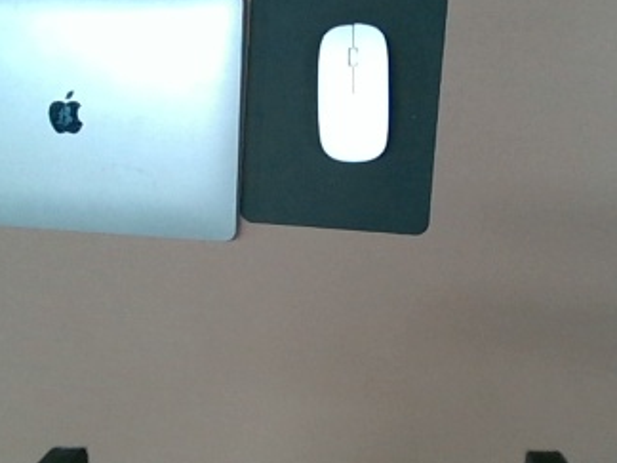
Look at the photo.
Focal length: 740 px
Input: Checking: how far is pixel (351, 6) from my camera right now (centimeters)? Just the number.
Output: 60.8
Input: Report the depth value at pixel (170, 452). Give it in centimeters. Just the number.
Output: 69.6
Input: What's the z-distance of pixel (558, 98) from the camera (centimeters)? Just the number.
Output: 60.6
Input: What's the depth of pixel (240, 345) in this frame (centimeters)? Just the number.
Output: 67.1
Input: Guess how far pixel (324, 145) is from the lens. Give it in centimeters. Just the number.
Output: 62.2
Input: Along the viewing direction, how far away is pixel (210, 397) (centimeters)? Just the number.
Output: 68.3
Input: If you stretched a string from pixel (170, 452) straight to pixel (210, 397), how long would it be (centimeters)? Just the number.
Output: 6.7
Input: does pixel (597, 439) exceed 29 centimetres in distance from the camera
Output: Yes
